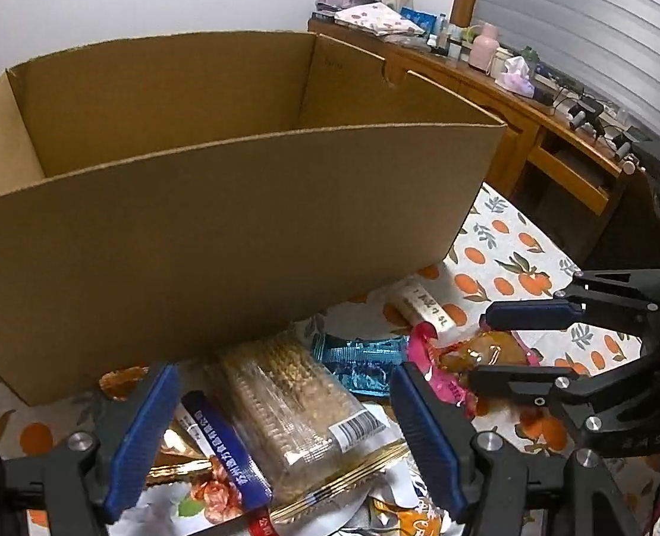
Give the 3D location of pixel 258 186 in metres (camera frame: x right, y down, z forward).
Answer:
(-0.025, -0.029, 0.126)

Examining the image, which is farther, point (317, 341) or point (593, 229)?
point (593, 229)

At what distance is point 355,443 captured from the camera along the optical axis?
5.13 inches

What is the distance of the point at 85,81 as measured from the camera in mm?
224

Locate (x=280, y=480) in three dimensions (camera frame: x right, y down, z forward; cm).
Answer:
(-1.6, 7.9, 11.8)

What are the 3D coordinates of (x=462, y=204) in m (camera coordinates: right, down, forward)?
(0.090, -0.043, 0.232)

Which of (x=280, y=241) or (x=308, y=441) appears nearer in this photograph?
(x=308, y=441)

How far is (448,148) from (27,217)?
18.6 cm

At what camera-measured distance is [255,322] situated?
0.191 meters

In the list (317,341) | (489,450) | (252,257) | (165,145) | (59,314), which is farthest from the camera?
(165,145)

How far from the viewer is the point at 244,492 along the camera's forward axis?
0.402ft

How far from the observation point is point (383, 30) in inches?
57.61

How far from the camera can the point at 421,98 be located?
250 millimetres

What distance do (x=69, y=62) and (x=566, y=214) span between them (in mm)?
1651

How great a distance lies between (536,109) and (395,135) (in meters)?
1.328

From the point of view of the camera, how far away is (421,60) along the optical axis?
1390 mm

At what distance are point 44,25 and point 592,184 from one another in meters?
2.397

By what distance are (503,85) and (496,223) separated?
1.229m

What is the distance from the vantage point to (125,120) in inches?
10.59

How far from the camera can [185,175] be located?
0.343ft

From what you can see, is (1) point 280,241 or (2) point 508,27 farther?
(2) point 508,27

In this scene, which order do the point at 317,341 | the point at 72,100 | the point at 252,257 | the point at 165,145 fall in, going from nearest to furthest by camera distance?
the point at 252,257 → the point at 317,341 → the point at 72,100 → the point at 165,145

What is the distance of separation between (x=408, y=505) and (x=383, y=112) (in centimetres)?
27.9
